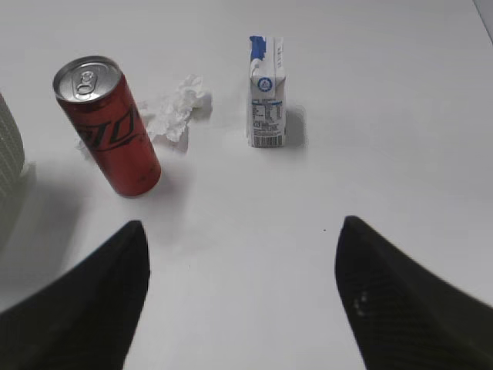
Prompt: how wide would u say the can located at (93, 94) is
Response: 52 millimeters

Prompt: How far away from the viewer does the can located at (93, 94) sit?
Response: 294 millimeters

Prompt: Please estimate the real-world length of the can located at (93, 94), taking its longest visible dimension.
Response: 142 millimeters

